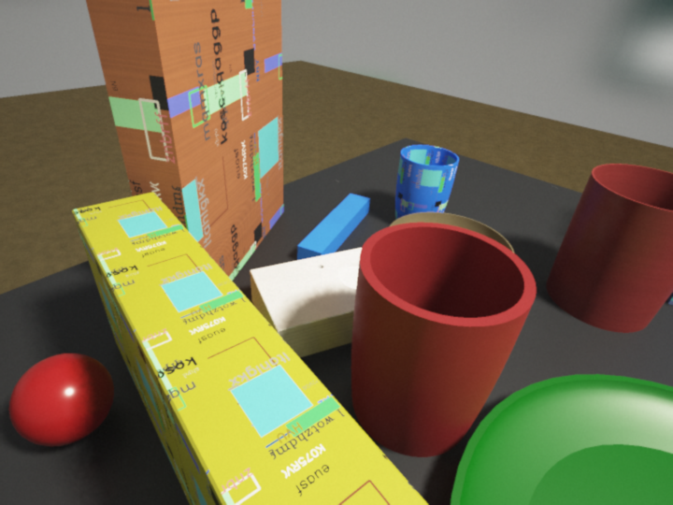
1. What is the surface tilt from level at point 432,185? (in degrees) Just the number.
89
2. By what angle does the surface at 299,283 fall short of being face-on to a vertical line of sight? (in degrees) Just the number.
0
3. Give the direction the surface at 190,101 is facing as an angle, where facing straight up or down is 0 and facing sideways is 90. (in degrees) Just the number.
90
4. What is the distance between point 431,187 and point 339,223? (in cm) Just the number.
9
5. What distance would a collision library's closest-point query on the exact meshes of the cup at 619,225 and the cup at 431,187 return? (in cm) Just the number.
10
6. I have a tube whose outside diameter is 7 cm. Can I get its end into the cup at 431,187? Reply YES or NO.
NO
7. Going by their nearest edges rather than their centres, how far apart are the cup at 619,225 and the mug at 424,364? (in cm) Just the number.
9
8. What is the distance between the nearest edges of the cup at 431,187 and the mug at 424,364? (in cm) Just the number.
12
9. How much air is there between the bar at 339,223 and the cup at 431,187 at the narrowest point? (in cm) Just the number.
3
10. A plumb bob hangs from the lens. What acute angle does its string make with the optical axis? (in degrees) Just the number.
56
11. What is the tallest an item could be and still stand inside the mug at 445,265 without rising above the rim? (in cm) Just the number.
10
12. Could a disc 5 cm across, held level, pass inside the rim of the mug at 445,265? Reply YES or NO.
YES
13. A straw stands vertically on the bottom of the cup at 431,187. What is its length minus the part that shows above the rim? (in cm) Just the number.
7
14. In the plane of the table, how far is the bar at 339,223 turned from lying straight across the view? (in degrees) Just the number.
66
